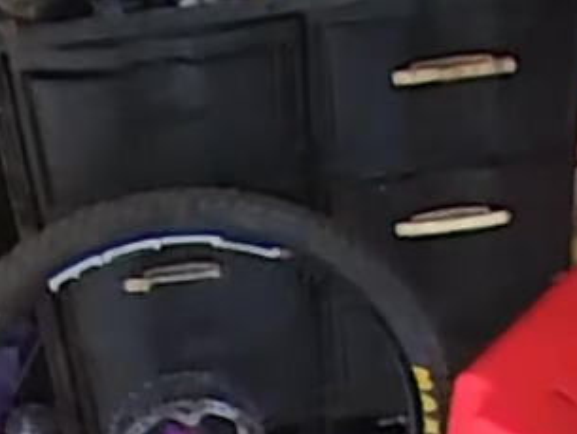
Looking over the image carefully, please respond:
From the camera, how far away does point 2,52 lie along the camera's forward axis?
1.318m

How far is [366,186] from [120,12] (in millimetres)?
356

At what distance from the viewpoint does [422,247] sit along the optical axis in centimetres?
153.5

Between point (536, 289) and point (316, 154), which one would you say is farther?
point (536, 289)

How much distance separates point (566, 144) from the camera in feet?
5.063

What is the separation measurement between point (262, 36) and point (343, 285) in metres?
0.343

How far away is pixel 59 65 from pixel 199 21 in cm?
16.6

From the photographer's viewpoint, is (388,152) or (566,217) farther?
(566,217)

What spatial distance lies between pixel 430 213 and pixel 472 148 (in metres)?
0.091

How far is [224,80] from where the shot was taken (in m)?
1.407

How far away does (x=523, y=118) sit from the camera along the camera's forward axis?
4.904 feet

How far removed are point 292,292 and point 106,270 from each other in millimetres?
240

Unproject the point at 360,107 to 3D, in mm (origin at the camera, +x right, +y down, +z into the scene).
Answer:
(82, -126, 1432)

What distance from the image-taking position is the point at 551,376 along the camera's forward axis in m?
1.463

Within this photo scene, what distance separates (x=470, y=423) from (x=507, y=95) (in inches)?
15.13

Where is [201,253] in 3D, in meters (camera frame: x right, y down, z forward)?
(-0.103, 0.043, 1.446)

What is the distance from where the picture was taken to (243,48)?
138.0 centimetres

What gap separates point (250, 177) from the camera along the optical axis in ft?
4.793

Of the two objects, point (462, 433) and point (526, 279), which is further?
point (526, 279)

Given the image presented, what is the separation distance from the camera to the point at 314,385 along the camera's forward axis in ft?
5.197

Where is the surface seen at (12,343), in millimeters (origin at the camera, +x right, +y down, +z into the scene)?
(-380, 174, 1648)
